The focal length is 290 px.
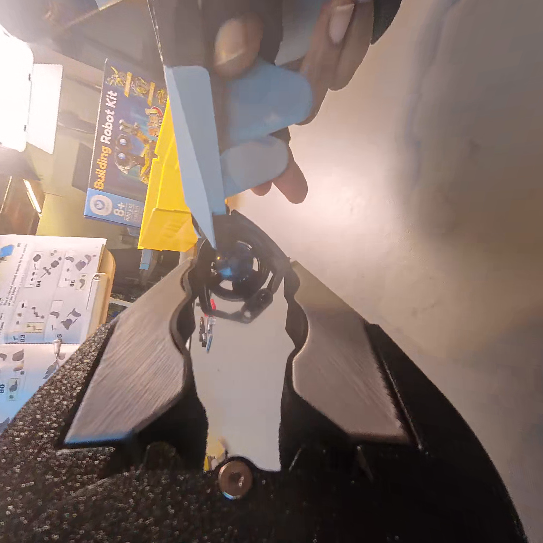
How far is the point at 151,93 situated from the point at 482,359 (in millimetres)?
757

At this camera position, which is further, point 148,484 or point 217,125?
point 217,125

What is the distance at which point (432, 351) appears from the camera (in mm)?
135

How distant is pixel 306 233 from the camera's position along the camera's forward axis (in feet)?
0.798

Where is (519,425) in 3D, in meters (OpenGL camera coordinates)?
(0.083, -0.053, -0.104)

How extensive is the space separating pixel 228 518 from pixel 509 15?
0.669 ft

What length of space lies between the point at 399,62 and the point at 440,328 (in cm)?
15.8

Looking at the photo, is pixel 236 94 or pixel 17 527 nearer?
pixel 17 527

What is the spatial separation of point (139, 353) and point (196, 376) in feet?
1.260

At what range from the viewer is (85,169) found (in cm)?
64.9

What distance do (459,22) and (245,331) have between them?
0.264 m

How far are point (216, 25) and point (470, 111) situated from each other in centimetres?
11.5

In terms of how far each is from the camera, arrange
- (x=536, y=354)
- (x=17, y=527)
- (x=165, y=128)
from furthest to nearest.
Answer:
(x=165, y=128), (x=536, y=354), (x=17, y=527)

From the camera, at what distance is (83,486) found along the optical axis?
48 millimetres

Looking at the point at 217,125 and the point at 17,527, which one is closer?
the point at 17,527

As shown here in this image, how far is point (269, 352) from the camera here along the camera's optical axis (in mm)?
255

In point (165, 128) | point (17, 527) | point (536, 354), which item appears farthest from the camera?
point (165, 128)

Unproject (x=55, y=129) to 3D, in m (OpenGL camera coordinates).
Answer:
(-0.477, 0.308, -0.626)

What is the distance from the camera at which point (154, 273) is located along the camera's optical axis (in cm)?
209.4

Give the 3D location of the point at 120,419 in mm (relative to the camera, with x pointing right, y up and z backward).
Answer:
(-34, -33, -60)

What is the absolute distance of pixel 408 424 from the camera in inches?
2.61

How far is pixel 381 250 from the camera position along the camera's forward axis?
173 mm

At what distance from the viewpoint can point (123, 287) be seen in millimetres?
1951
